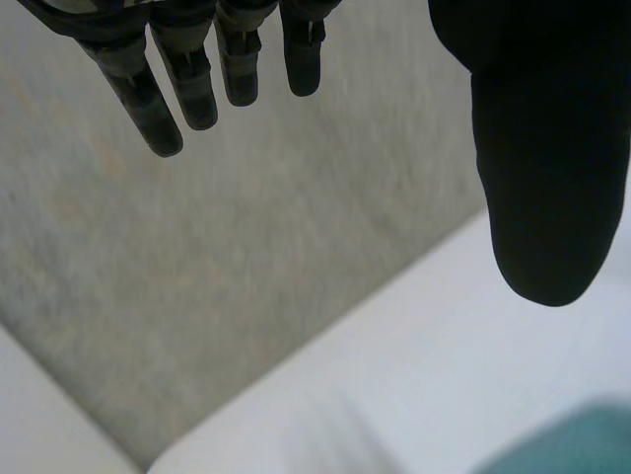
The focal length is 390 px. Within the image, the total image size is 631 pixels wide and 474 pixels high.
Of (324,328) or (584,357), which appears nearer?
(584,357)

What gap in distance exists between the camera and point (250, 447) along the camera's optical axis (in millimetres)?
553

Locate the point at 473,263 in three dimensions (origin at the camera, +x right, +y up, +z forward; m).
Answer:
(0.264, -0.038, 0.648)

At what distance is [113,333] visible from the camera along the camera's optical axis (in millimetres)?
620

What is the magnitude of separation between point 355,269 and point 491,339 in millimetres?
296

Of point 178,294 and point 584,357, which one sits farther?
point 178,294

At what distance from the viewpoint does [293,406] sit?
585mm

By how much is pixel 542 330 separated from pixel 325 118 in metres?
0.465

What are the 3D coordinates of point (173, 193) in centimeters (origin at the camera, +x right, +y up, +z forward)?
(-23.1, 7.6, 62.3)

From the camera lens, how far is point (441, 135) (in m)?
0.746

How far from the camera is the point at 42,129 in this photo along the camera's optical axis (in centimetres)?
56.3

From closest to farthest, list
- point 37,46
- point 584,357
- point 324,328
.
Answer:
point 584,357
point 37,46
point 324,328

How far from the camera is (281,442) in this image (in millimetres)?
531

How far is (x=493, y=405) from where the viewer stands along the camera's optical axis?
402 mm

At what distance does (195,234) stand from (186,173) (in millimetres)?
100

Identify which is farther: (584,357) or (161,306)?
(161,306)

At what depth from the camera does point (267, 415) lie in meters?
0.599

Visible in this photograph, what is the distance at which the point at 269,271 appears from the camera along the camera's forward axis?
68.2 cm

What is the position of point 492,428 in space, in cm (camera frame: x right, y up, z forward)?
(17.5, -18.6, 38.1)

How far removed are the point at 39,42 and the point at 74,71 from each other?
54 millimetres

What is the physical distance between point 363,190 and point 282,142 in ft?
0.560

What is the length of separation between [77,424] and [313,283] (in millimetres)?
427

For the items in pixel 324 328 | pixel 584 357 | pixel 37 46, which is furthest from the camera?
pixel 324 328
